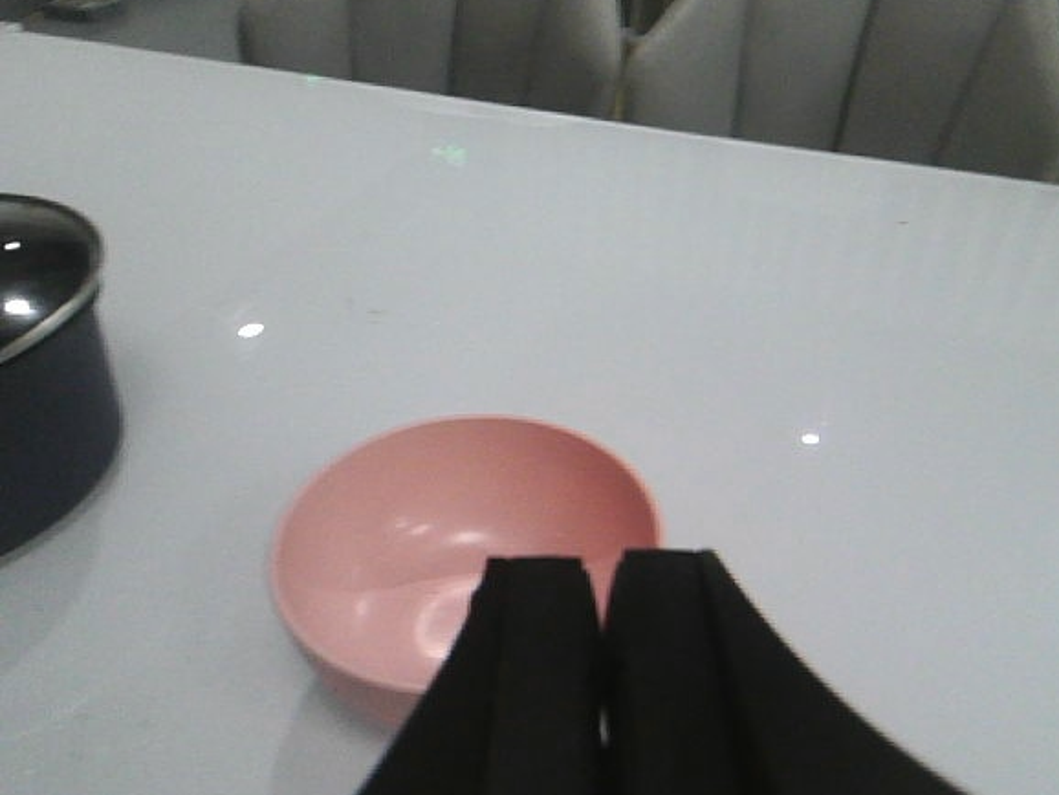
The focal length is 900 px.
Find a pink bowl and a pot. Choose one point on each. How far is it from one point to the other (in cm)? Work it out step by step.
Pink bowl: at (389, 535), depth ~ 36.1 cm
Pot: at (59, 402), depth ~ 36.1 cm
Difference across the image ~ 14.1 cm
Depth difference = 36.1 - 36.1 = 0.0 cm
Straight-line distance = sqrt(difference across the image**2 + depth difference**2) = sqrt(14.1**2 + 0.0**2) = 14.1 cm
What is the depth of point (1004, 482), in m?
0.442
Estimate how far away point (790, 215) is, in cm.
69.6
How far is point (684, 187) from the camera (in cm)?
73.2
